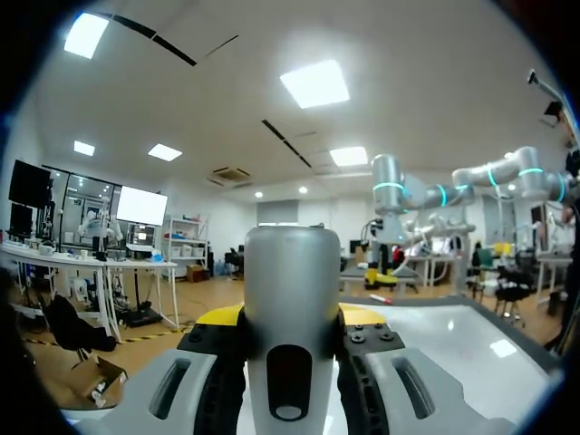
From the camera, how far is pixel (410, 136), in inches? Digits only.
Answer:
91.6
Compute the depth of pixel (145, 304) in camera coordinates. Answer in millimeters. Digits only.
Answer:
1816
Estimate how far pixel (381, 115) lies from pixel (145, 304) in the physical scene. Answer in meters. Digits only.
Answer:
3.996
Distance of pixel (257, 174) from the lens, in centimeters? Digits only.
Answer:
426.9
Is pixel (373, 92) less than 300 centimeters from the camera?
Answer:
Yep
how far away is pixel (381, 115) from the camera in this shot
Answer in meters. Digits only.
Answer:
2.029
